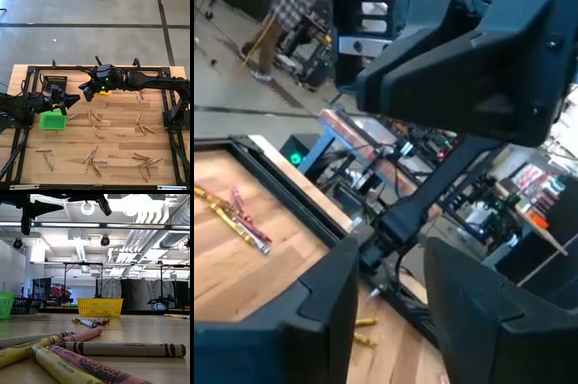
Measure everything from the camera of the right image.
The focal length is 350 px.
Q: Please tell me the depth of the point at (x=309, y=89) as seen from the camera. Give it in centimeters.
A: 574.6 cm
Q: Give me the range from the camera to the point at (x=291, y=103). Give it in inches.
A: 184.0 in
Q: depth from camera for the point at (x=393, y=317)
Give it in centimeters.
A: 64.6 cm
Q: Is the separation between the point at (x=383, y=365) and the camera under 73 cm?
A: yes
